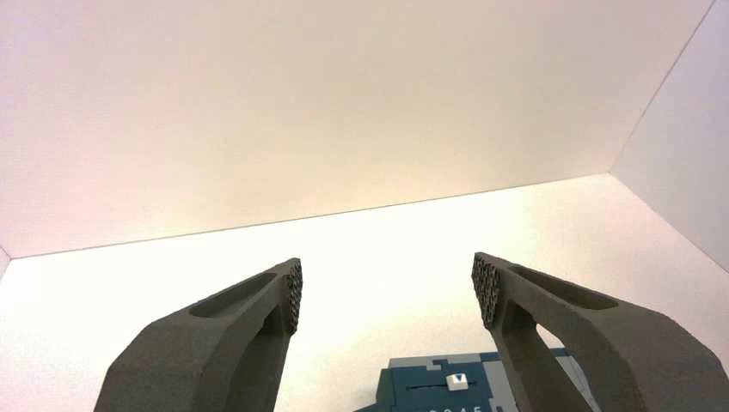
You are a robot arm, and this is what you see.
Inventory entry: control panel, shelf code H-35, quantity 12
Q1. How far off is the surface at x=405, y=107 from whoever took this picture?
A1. 0.556 m.

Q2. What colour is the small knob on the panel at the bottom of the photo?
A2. White

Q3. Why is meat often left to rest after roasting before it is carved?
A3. Resting helps the meat keep its juices when it is cut.

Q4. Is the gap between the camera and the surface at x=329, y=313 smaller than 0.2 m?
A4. No.

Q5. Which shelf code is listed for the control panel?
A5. The shelf code listed is H-35.

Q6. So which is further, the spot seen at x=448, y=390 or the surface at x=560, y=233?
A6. The surface at x=560, y=233.

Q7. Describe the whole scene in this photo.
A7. Two dark grey gripper fingers with ridged inner tips reach in from the bottom corners over a bright, pale surface. Between and partly behind them, at the bottom edge, is a dark blue-grey panel with a small white knob and some printed numbers. Plain pale walls rise behind and to the right.

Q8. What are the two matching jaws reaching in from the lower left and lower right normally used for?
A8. Gripping and holding objects

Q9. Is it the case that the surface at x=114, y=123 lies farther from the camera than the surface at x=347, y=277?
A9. No.

